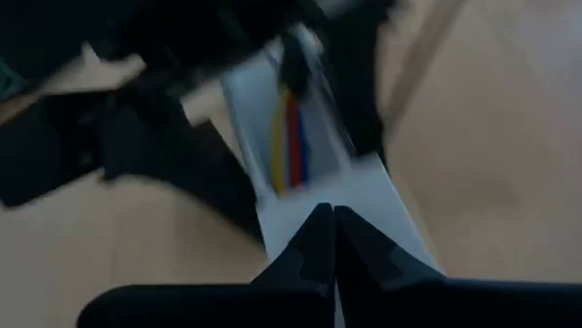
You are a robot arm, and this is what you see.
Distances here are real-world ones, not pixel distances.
direct distance pixel (106, 118)–pixel (95, 21):
4 centimeters
spatial distance pixel (95, 201) to pixel (551, 22):
25 centimeters
dist pixel (434, 101) to pixel (63, 223):
21 centimeters
distance camera to pixel (551, 22):
14 centimeters
pixel (95, 201) distance from lens:
18 centimeters
pixel (434, 101) depth from viewpoint:
15 centimeters
camera depth of pixel (391, 279):
6 centimeters
pixel (95, 21) camera range:
9 centimeters
